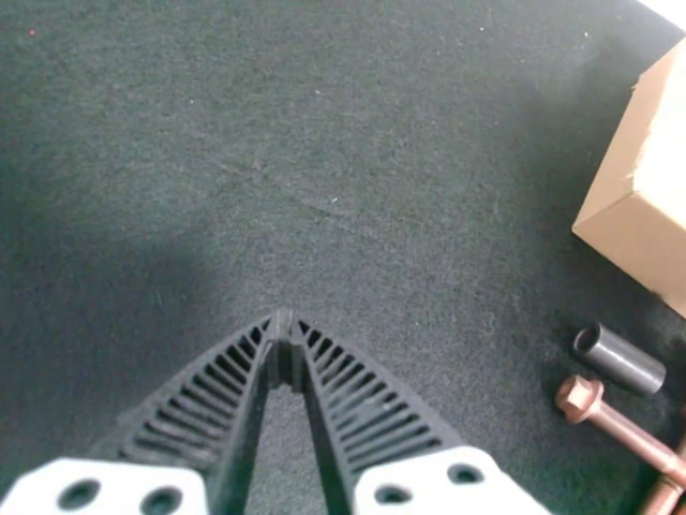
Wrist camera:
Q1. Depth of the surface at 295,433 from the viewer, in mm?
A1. 163 millimeters

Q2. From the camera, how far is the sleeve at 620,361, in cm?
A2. 19.4 centimeters

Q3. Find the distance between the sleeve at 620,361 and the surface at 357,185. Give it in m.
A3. 0.127 meters

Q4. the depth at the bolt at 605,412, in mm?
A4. 183 millimeters

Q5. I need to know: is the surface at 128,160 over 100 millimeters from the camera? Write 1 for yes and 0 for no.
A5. 1

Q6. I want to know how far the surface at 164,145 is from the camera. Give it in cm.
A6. 19.0 centimeters

